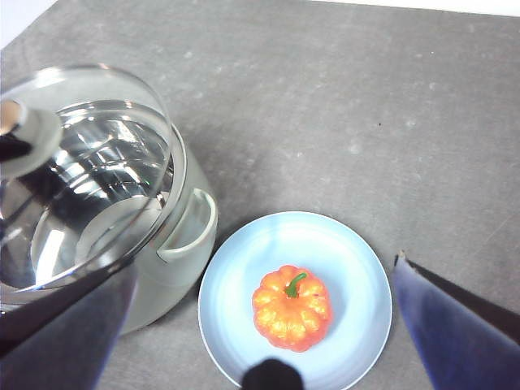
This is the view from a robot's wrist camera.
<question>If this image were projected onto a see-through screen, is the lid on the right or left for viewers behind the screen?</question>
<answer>Right.</answer>
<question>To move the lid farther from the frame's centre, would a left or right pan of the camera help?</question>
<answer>Right.</answer>
